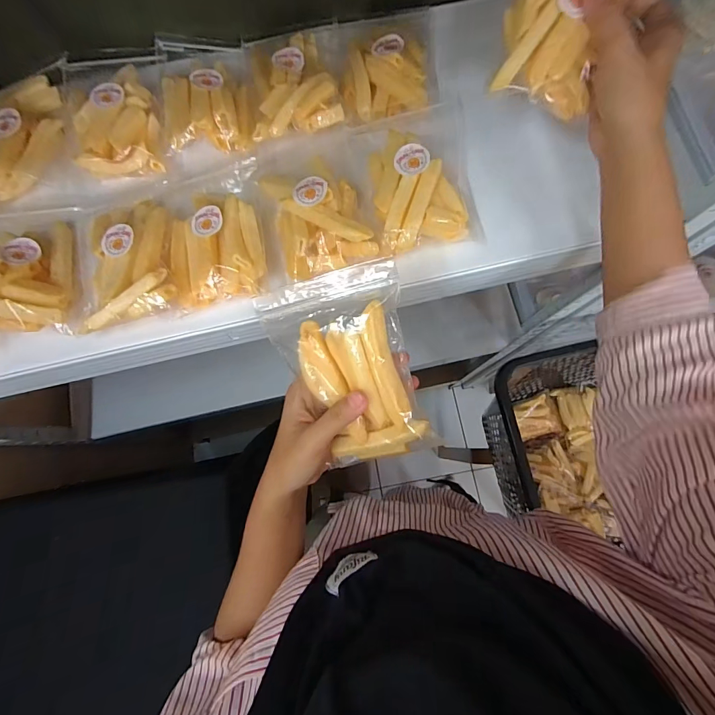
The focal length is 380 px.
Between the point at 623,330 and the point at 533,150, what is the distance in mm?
195

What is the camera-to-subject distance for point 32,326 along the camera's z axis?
31.0cm

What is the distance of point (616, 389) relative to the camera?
282mm

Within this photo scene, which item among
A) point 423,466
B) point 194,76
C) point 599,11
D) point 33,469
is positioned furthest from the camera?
point 423,466

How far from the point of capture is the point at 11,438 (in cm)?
61.8

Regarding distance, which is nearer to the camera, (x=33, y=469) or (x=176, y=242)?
(x=176, y=242)

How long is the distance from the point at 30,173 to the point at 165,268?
17.3cm

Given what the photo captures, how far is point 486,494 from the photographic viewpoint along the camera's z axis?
4.100 ft

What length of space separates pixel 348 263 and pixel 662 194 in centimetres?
22.4

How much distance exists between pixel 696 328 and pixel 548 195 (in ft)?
0.557

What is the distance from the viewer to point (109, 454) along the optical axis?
0.811m

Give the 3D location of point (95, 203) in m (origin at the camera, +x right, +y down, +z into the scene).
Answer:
(-0.251, -0.148, 0.366)

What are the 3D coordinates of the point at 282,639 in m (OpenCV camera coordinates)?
(-0.042, 0.159, 0.215)

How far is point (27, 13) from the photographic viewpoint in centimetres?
35.4

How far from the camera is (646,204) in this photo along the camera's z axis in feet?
0.867

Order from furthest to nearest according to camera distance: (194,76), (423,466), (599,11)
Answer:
(423,466)
(194,76)
(599,11)

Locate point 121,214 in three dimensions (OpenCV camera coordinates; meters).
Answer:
(-0.212, -0.129, 0.343)

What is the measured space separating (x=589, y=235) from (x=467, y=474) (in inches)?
41.62

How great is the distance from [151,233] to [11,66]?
9.85 inches

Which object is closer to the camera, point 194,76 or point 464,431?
point 194,76

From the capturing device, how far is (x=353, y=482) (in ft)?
4.083

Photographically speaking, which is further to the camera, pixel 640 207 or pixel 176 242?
pixel 176 242

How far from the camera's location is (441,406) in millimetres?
1290
